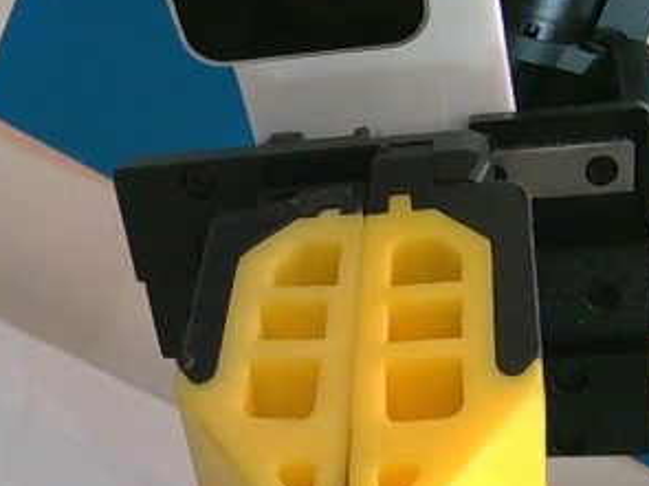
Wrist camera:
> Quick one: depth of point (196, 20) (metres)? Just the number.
0.144
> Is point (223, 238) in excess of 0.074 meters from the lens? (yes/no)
Yes.
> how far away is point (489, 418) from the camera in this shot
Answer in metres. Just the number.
0.106
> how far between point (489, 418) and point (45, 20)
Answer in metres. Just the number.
0.642
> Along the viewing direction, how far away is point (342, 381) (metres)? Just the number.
0.115
